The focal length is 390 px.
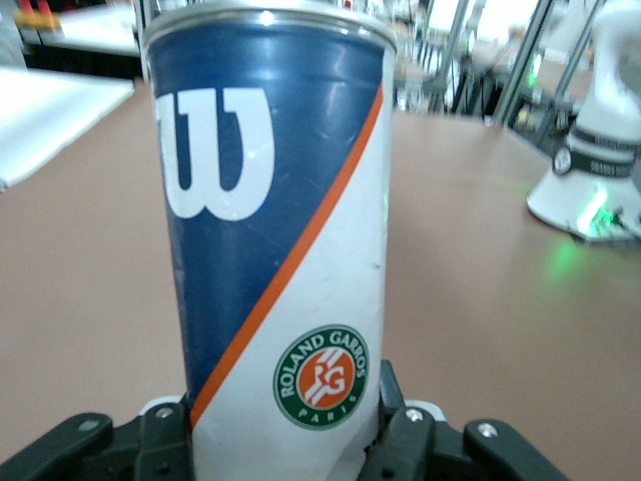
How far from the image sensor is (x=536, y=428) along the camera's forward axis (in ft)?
1.266

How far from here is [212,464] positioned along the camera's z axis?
0.109 meters

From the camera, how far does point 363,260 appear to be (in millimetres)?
102

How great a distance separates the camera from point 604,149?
0.663m

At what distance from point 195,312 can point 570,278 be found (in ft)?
2.179

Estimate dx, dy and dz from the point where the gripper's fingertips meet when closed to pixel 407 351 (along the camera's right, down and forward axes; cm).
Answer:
(10.7, 6.0, 28.2)

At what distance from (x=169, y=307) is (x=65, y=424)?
367 millimetres

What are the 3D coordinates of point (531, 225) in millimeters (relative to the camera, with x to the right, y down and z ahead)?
(399, -37, 740)

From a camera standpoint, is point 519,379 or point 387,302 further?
point 387,302

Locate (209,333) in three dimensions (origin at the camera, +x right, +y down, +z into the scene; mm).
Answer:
(-30, 23, 102)

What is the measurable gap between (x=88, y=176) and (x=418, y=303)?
600mm

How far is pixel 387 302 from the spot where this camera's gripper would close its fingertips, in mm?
361

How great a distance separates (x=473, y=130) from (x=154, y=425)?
4.250 ft

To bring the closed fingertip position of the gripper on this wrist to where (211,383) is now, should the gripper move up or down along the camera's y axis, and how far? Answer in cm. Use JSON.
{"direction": "up", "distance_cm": 2.4}

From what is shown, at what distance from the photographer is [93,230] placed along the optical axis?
0.556m

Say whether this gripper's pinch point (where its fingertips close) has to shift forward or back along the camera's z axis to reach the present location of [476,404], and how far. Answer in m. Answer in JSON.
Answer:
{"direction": "forward", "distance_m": 0.236}

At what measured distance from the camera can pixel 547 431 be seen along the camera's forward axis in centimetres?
38.4

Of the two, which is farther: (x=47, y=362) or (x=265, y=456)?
(x=47, y=362)

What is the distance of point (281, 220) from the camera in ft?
0.307

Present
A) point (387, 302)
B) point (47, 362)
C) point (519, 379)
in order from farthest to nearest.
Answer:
point (387, 302) → point (519, 379) → point (47, 362)

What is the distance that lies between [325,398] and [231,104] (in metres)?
0.079

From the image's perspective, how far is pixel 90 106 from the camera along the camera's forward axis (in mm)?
966

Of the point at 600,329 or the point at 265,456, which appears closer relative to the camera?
the point at 265,456

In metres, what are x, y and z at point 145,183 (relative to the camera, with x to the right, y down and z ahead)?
(-0.315, -0.108, 0.684)

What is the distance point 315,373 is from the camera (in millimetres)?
103

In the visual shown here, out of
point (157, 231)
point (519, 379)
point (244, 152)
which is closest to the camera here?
point (244, 152)

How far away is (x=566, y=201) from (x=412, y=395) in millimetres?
543
